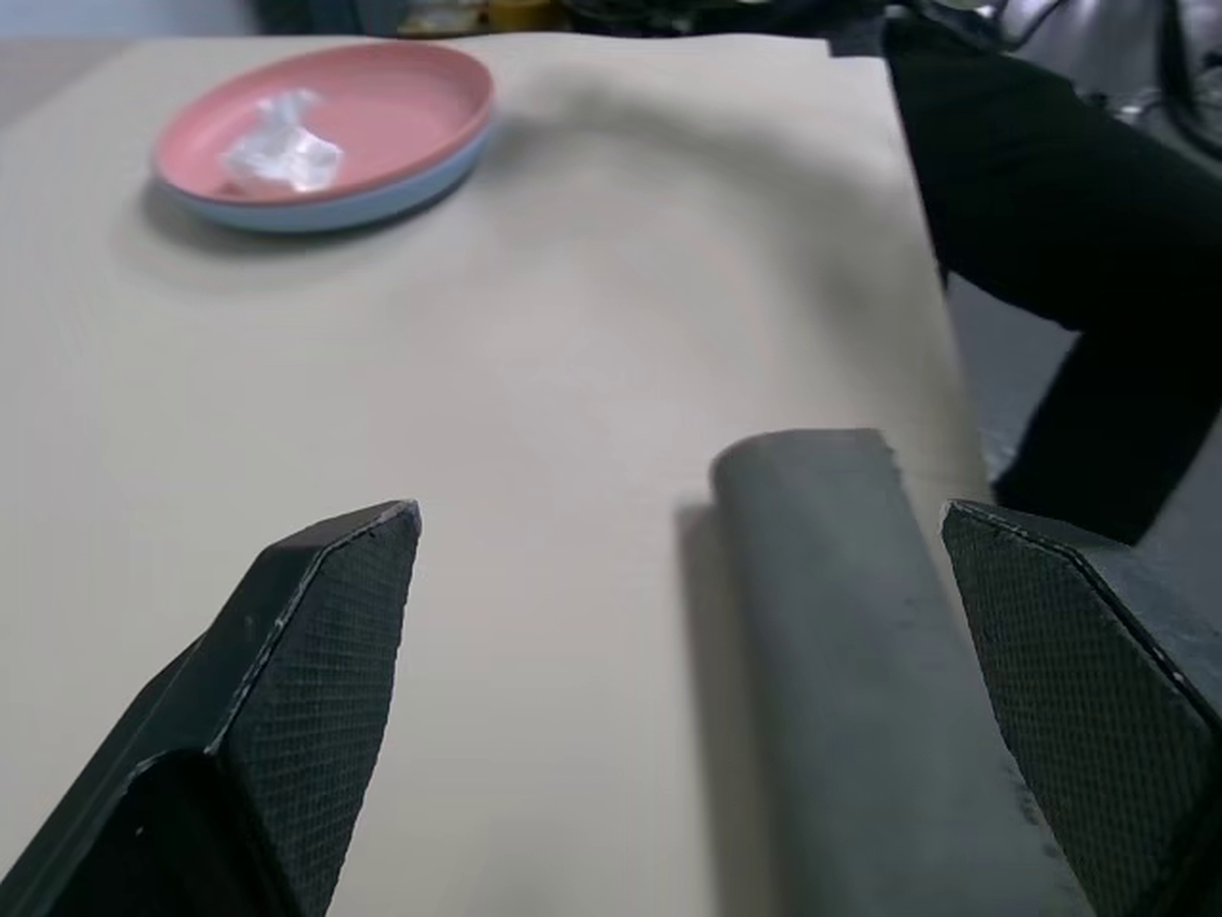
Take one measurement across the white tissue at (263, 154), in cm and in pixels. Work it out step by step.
Actual span ≈ 5.2 cm
Edges: (226, 168), (316, 136)
Span in the image = √((316 − 226)² + (168 − 136)²) = 96 px
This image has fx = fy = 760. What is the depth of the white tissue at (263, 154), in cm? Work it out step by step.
Distance = focal length × actual span ÷ span in the image = 760 × 5.2 ÷ 96 = 41.2 cm
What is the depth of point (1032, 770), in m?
0.080
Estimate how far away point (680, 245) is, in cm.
38.3
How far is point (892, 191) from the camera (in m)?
0.418
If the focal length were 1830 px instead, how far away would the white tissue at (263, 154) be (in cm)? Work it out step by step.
Distance = focal length × actual span ÷ span in the image = 1830 × 5.2 ÷ 96 = 99.1 cm
